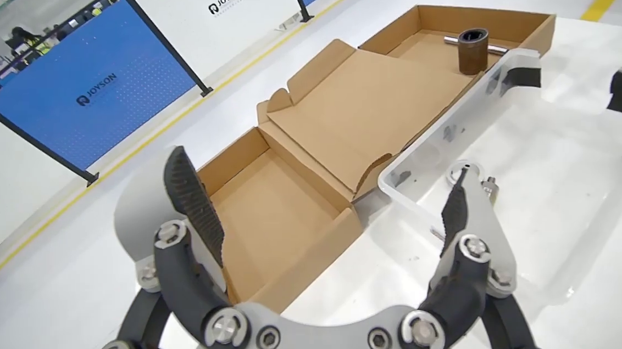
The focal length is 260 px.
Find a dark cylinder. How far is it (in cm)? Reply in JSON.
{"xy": [471, 41], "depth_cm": 46.4}
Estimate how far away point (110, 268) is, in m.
1.613
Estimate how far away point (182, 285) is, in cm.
7.1
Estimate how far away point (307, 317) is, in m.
0.328
